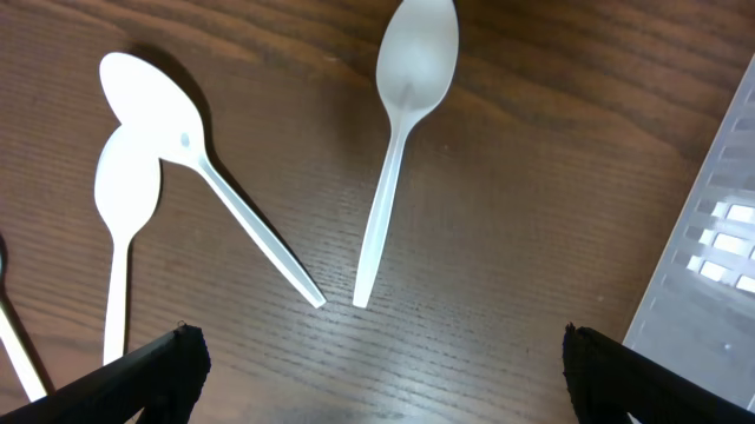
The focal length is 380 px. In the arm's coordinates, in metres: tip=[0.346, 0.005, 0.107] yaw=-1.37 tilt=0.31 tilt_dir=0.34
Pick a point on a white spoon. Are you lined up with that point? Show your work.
White spoon: pixel (126, 180)
Spot straight below the gripper: (388, 241)
Gap right in the picture ~ -0.146 m
Gap up in the picture ~ 0.033 m
Picture right, in the arm's axes = (cos(yaw), sin(yaw)) = (cos(-1.37), sin(-1.37)) = (0.199, -0.980)
Picture up, in the arm's axes = (-sin(yaw), cos(yaw)) = (0.980, 0.199)
Move = gap right * picture right + gap up * picture up = -0.146 * (0.199, -0.980) + 0.033 * (0.980, 0.199) = (0.003, 0.150) m
Goal = tip + move = (0.346, 0.005) + (0.003, 0.150) = (0.349, 0.155) m
Distance to move = sqrt(0.003**2 + 0.150**2) = 0.150 m
Lined up (within 0.02 m)? 0.150 >= 0.02, so no
